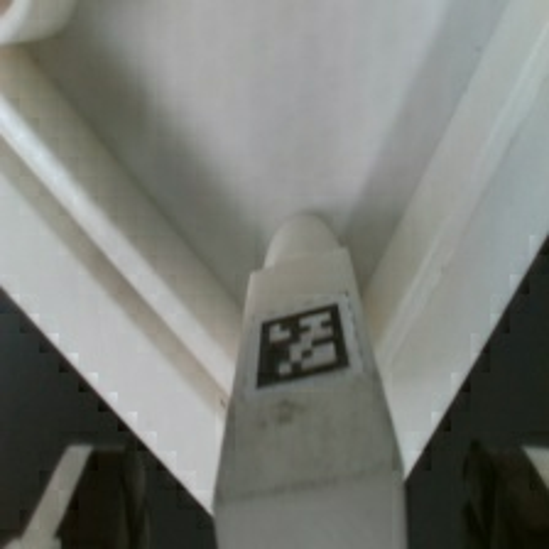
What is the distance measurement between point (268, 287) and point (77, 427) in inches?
4.23

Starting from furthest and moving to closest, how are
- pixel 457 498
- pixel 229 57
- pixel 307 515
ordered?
pixel 457 498
pixel 229 57
pixel 307 515

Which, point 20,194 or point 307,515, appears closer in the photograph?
point 307,515

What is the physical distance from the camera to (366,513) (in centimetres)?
6.3

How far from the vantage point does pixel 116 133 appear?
0.14 meters

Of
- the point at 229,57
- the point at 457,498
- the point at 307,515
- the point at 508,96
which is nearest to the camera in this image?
the point at 307,515

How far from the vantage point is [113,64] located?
0.449 feet

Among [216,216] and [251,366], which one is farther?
[216,216]

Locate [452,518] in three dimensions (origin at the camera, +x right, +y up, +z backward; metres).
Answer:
(0.074, -0.060, -0.167)

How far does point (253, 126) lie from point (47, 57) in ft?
0.24

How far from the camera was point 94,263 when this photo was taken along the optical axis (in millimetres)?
124

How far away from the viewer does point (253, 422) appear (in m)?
0.07

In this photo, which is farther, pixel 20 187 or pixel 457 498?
pixel 457 498

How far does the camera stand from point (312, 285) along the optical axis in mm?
107

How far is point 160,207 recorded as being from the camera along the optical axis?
0.475 feet

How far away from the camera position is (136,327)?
0.13 m

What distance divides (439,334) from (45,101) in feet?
0.44

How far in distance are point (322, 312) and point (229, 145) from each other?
61 millimetres

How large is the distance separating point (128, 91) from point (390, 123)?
9.3 centimetres

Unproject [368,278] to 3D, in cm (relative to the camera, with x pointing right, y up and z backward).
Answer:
(3.4, -0.2, -14.6)

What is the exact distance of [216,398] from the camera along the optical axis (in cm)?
13.2

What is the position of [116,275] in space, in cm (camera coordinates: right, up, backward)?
(-5.3, -0.1, -12.6)

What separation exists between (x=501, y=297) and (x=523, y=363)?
0.05m
